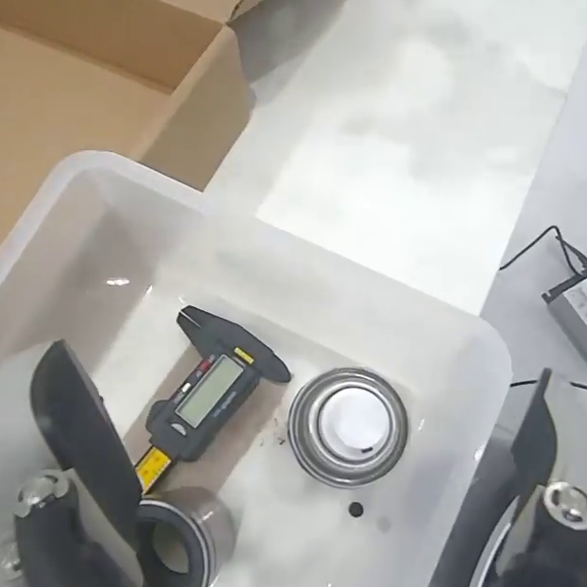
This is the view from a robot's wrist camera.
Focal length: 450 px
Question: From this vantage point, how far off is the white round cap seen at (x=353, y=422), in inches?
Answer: 9.2 inches

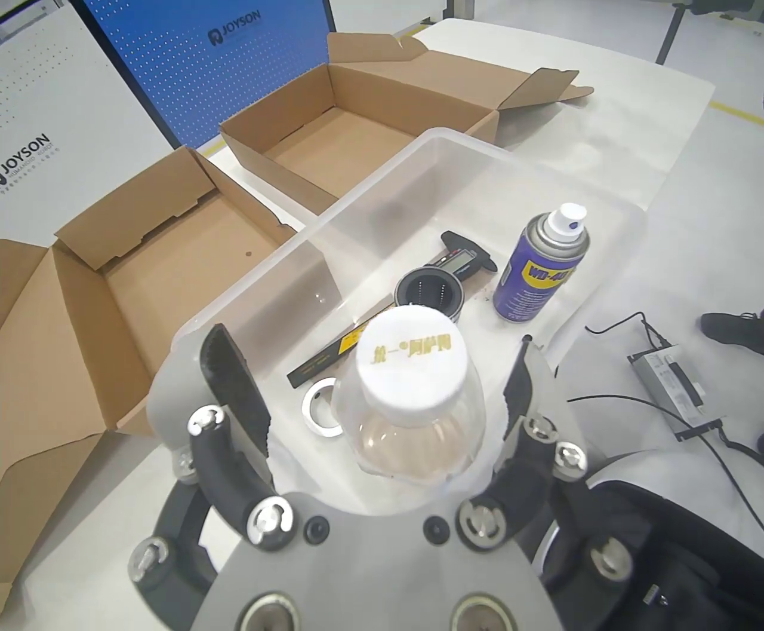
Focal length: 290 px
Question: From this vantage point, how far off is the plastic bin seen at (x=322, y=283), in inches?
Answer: 10.4 inches

